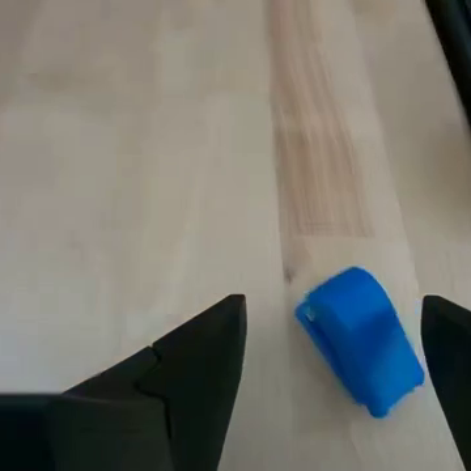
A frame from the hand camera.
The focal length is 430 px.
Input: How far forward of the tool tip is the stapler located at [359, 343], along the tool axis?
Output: around 0.005 m
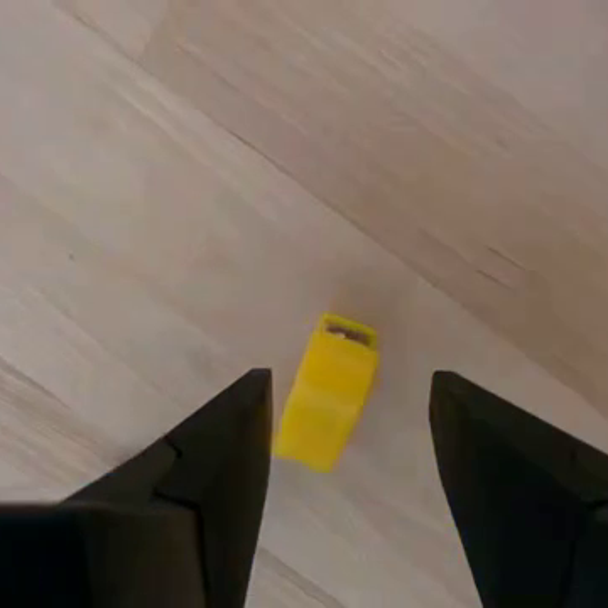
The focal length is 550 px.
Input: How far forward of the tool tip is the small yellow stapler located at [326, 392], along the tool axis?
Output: around 0.017 m
